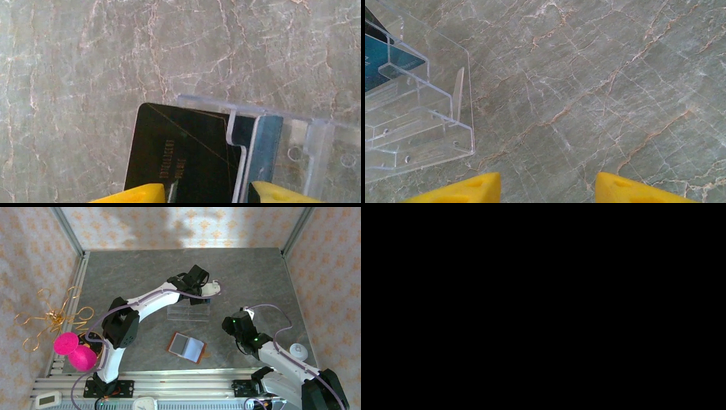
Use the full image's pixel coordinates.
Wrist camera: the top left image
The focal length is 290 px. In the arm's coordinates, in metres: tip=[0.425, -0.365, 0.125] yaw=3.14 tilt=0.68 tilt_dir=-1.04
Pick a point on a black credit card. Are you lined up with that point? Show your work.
Black credit card: pixel (187, 170)
Spot straight below the gripper: (225, 183)
Gap right in the picture ≈ -0.011 m
Gap up in the picture ≈ 0.006 m
Picture right, in the arm's axes = (cos(yaw), sin(yaw)) = (cos(3.14), sin(3.14)) = (-1.000, 0.002)
Picture up, in the arm's axes = (-sin(yaw), cos(yaw)) = (-0.002, -1.000)
Move = gap right * picture right + gap up * picture up = -0.011 * (-1.000, 0.002) + 0.006 * (-0.002, -1.000) = (0.011, -0.006) m
New position = tip + move = (0.425, -0.365) + (0.011, -0.006) = (0.436, -0.371) m
Distance to move = sqrt(0.011^2 + (-0.006)^2) = 0.013 m
Lined up (within 0.02 m)? 0.013 < 0.02, so yes
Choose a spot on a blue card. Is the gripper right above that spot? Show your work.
Blue card: pixel (264, 149)
Spot straight below the gripper: (225, 183)
Gap right in the picture ≈ 0.014 m
Gap up in the picture ≈ 0.012 m
Picture right, in the arm's axes = (cos(yaw), sin(yaw)) = (cos(3.14), sin(3.14)) = (-1.000, 0.002)
Picture up, in the arm's axes = (-sin(yaw), cos(yaw)) = (-0.002, -1.000)
Move = gap right * picture right + gap up * picture up = 0.014 * (-1.000, 0.002) + 0.012 * (-0.002, -1.000) = (-0.014, -0.012) m
New position = tip + move = (0.425, -0.365) + (-0.014, -0.012) = (0.411, -0.377) m
Distance to move = sqrt((-0.014)^2 + (-0.012)^2) = 0.018 m
Lined up (within 0.02 m)? 0.018 < 0.02, so yes
